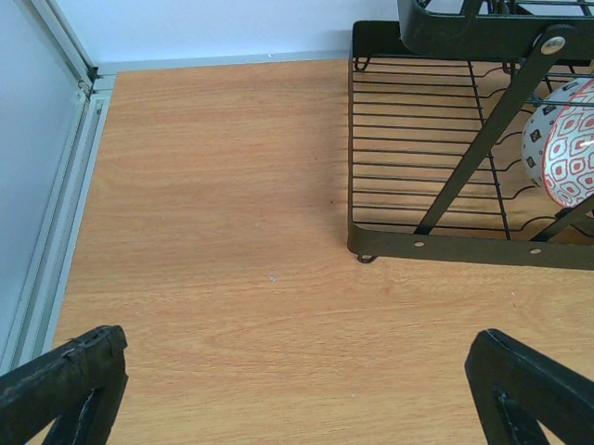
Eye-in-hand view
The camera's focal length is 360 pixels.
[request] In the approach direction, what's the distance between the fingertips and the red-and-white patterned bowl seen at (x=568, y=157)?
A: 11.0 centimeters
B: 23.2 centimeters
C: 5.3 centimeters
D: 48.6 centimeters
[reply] B
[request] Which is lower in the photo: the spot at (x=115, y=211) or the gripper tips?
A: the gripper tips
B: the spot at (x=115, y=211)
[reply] A
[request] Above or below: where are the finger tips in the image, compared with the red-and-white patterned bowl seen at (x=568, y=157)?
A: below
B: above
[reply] A
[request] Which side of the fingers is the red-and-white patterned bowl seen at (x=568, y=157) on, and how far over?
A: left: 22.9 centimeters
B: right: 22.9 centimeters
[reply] B
